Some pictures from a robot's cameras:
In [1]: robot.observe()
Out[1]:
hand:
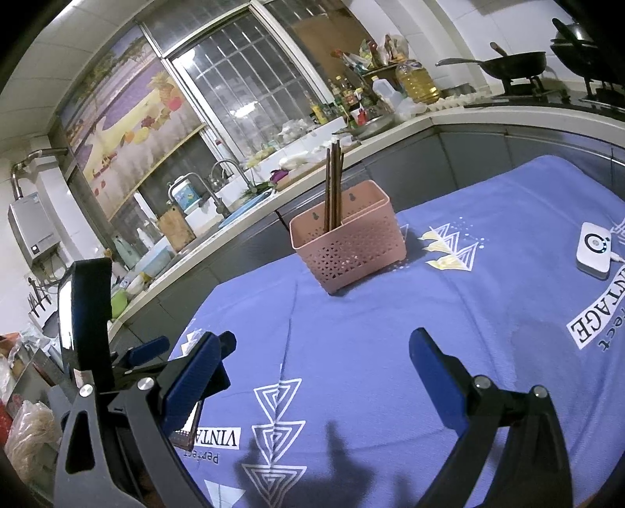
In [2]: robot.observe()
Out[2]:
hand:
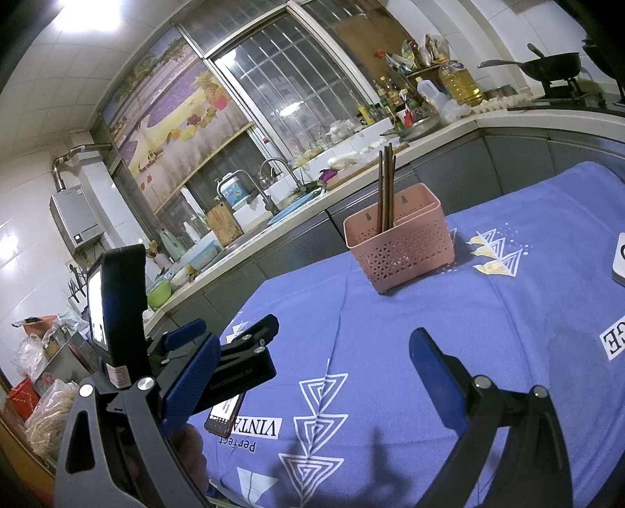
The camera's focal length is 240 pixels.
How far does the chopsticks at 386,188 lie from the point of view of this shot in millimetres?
Somewhere near 383 millimetres.

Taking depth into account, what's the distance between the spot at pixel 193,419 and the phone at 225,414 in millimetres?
Approximately 123 millimetres.

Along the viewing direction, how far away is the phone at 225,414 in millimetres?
That's 358 millimetres.

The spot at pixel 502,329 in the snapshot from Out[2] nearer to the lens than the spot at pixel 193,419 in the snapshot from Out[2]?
yes

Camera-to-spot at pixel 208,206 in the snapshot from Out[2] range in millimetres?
I'd say 1577 millimetres.

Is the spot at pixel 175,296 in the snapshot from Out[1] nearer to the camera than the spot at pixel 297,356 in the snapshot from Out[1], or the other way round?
The spot at pixel 297,356 in the snapshot from Out[1].

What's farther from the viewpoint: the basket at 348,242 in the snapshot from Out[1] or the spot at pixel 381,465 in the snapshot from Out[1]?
My answer is the basket at 348,242 in the snapshot from Out[1].

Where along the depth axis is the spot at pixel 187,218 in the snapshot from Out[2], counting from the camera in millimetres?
Around 1615 millimetres.

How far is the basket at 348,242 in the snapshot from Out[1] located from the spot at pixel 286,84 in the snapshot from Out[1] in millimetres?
About 1524 millimetres apart.

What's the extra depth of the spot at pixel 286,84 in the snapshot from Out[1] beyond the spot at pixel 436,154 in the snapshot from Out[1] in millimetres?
The spot at pixel 286,84 in the snapshot from Out[1] sits 428 millimetres further back.

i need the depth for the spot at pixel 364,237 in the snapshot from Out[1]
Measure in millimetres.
The spot at pixel 364,237 in the snapshot from Out[1] sits about 355 millimetres away.

